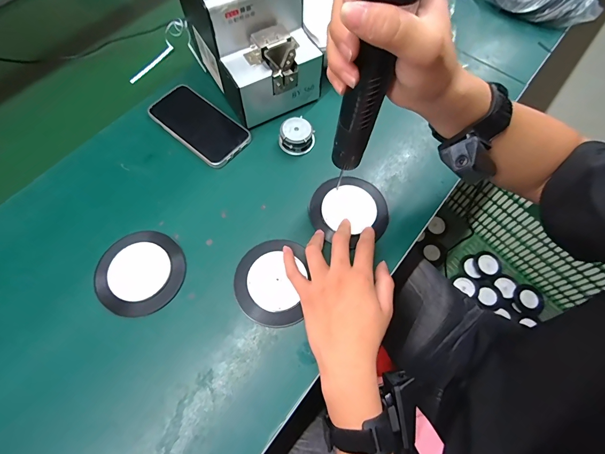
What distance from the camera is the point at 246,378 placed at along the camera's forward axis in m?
0.341

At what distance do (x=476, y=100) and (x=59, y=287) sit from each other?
484 mm

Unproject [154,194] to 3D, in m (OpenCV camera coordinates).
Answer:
(-0.195, -0.043, 0.425)

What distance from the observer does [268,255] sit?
0.387 m

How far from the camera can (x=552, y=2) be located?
55.3 cm

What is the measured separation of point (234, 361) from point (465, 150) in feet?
1.014

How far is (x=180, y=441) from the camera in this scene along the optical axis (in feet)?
1.034

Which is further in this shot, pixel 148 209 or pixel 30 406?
pixel 148 209

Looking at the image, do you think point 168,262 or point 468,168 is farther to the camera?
point 168,262

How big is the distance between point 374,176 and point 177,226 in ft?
0.877

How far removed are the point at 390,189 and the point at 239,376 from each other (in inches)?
11.55

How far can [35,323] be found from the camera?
0.361 meters

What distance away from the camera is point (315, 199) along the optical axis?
426 millimetres

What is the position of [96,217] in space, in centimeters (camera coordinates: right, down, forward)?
(-26.8, -1.2, 42.0)

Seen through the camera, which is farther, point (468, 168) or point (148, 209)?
point (148, 209)

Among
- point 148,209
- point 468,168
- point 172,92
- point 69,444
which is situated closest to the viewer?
point 468,168

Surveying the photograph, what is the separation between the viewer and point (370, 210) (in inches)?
16.29

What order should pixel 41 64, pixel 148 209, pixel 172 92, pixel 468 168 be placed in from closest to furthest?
pixel 468 168
pixel 148 209
pixel 172 92
pixel 41 64

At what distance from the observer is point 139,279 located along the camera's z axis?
37.5cm

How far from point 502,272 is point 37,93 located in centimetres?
134.8

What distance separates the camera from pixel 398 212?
1.387 ft

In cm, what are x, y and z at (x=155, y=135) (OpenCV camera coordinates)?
(-20.9, -13.0, 45.9)

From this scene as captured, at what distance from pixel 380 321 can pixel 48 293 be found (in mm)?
379
